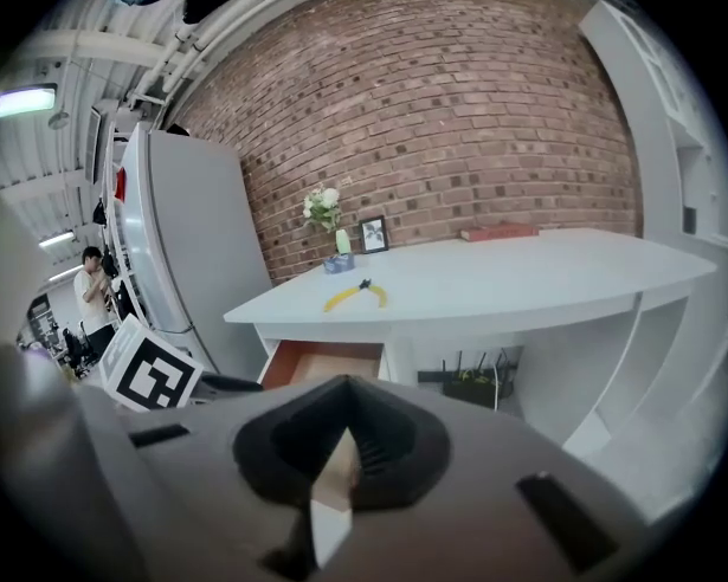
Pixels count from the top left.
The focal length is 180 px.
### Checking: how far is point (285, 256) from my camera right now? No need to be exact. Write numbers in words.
Ninety centimetres

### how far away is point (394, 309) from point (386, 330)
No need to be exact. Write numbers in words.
Nine centimetres

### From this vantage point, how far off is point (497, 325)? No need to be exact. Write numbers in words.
Twenty-four centimetres

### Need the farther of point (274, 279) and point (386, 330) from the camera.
Point (274, 279)

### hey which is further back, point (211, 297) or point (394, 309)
Point (211, 297)

